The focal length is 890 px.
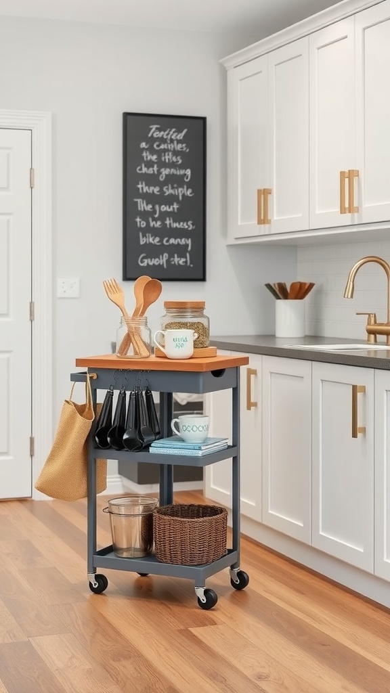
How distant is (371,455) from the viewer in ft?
9.80

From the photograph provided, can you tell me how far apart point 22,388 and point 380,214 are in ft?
6.98

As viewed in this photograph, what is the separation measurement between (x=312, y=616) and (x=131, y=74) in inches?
120

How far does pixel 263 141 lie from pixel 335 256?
2.23 feet

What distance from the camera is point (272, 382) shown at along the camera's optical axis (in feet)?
12.0

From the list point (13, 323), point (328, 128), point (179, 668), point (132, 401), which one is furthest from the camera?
point (13, 323)

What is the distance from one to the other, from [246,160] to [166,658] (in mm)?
2797

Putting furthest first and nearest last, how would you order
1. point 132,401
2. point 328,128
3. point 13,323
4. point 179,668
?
point 13,323 > point 328,128 > point 132,401 > point 179,668

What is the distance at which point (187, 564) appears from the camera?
299 centimetres

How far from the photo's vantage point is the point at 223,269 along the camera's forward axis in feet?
16.3

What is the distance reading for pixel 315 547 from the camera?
3.36 metres

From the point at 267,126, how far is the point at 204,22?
770 millimetres

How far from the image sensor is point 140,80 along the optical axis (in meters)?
4.75

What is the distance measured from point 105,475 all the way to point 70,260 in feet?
5.65

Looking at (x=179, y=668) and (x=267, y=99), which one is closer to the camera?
(x=179, y=668)

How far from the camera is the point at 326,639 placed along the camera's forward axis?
8.77 feet

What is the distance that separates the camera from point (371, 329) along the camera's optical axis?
12.3ft

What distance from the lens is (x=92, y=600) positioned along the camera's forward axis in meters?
3.03

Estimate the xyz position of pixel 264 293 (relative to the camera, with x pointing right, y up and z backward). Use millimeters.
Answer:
(396, 303, -5066)

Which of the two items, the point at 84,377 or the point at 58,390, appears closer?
the point at 84,377

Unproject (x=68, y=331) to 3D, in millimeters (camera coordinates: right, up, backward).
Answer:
(-671, 77, -4691)

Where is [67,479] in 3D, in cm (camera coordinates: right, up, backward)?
(-44, -46, -305)

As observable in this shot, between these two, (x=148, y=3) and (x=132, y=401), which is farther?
(x=148, y=3)
